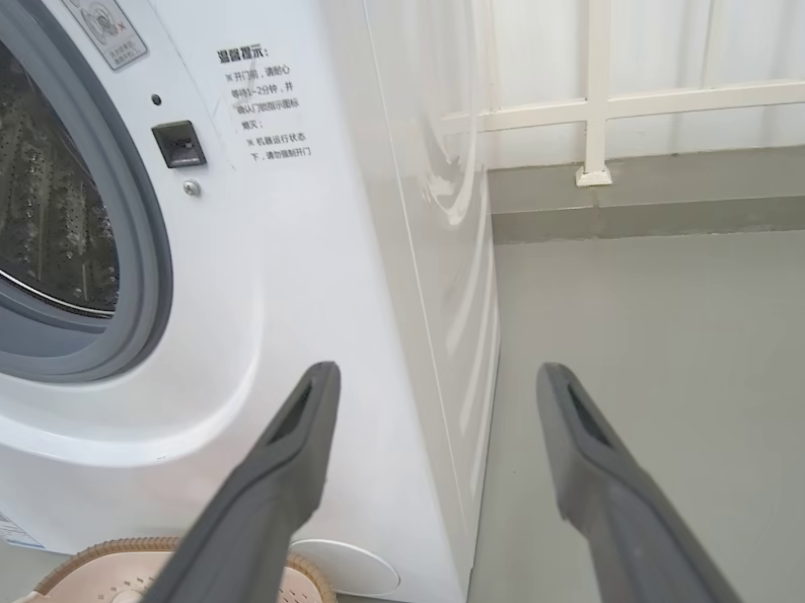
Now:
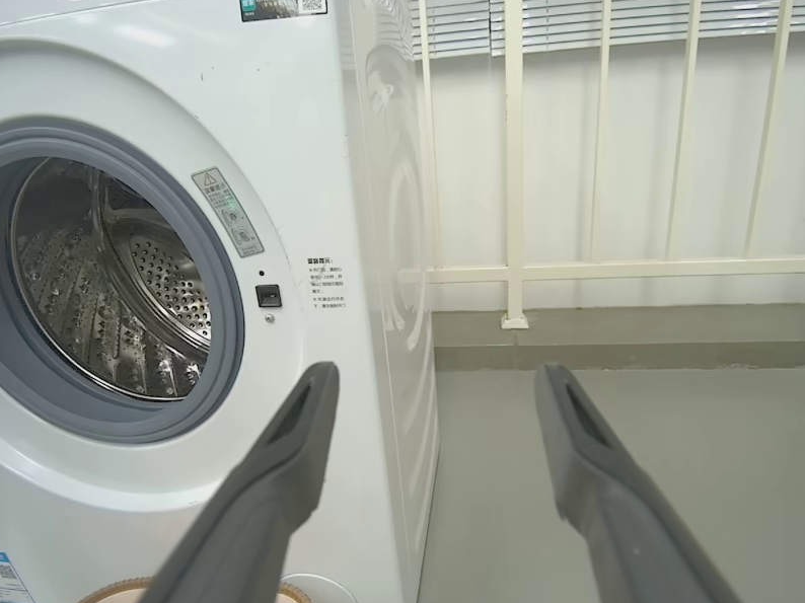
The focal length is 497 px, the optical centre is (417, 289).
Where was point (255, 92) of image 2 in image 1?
out of view
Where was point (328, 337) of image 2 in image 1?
[293, 215]
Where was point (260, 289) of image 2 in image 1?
[162, 133]
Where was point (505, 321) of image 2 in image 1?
[582, 176]
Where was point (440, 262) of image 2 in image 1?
[494, 106]
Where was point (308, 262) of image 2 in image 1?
[222, 62]
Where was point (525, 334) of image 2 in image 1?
[608, 193]
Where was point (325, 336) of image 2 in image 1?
[287, 214]
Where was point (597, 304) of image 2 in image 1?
[699, 149]
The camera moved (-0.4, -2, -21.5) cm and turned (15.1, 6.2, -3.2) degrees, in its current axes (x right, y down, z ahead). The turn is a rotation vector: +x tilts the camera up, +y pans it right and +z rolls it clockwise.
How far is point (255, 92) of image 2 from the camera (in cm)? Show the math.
Same point in image 1: out of view, so can't triangulate
Depth ≈ 38.3 cm
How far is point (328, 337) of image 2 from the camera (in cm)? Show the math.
Same point in image 1: (293, 215)
Lens distortion: small
With the camera's turn undone = (293, 215) rotated by (-15.1, -6.2, 3.2) degrees = (236, 338)
Parallax in x = 236 − 328 = -92 px
Pixels from centre = 236 − 417 = -181 px
Depth = (focal length × move right − pixels from centre × move ahead) ÷ parallax = (497 × (-0.4) − (-181) × (-21.5)) ÷ (-92) = (-198.8 − 3891.5) ÷ (-92) = -4090.3 ÷ (-92) = 44.5 cm
